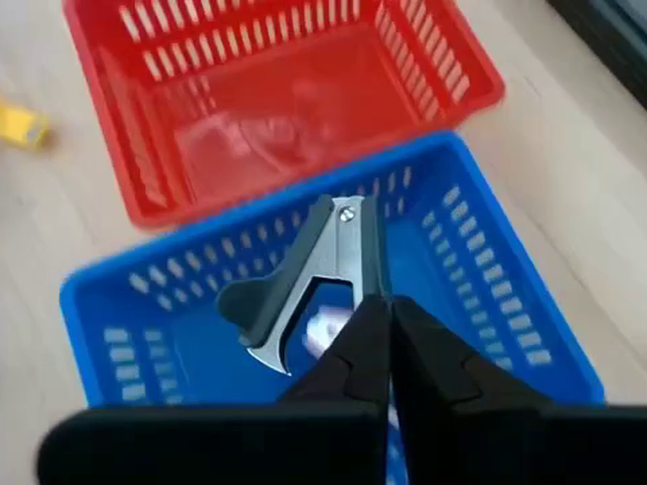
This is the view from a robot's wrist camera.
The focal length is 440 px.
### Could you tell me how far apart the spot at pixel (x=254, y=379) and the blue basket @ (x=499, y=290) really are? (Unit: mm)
About 111 mm.

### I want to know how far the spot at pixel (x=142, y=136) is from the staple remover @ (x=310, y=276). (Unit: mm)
Roughly 121 mm.

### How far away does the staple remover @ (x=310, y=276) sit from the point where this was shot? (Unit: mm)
It's about 124 mm away.

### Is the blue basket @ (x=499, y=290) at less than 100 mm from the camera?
No.

